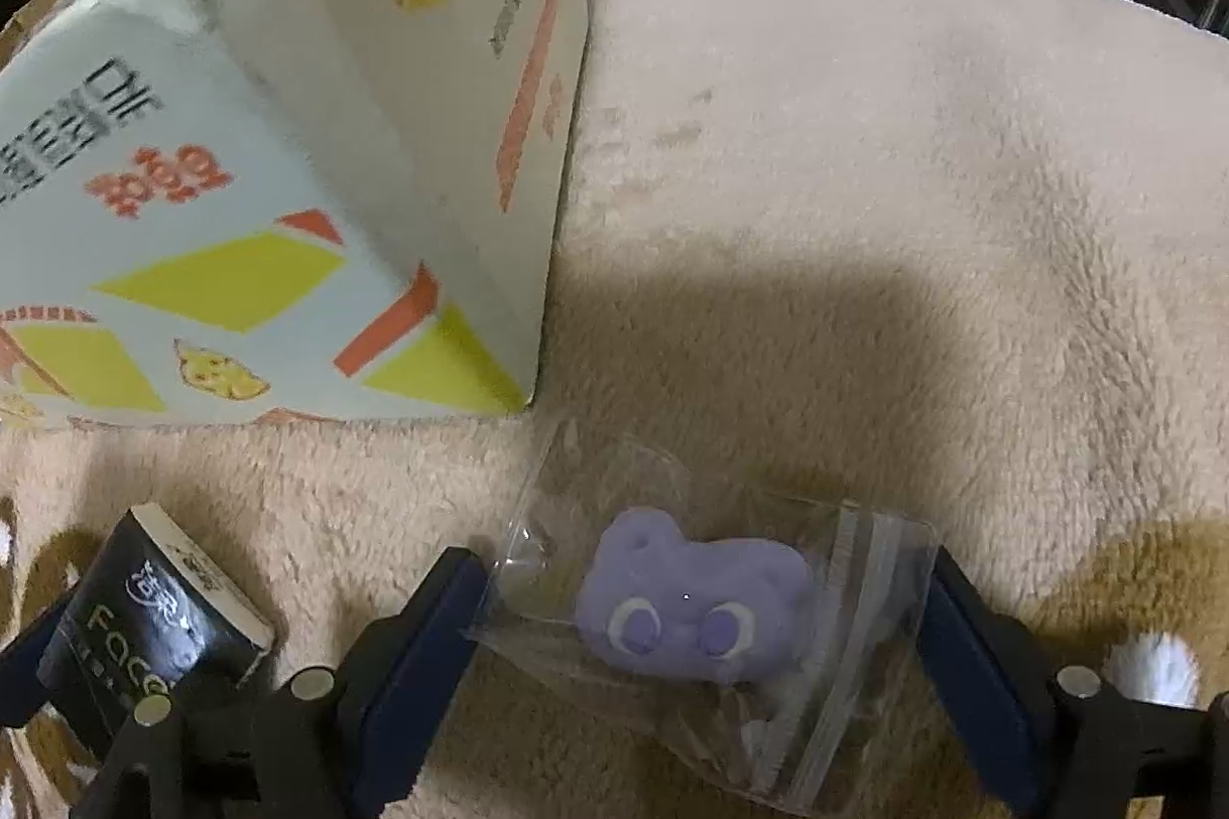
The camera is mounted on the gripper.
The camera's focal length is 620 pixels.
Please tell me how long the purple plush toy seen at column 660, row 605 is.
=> 0.040 m.
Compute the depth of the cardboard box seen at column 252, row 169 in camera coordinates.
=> 0.053 m.
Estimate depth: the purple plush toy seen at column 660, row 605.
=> 0.101 m.
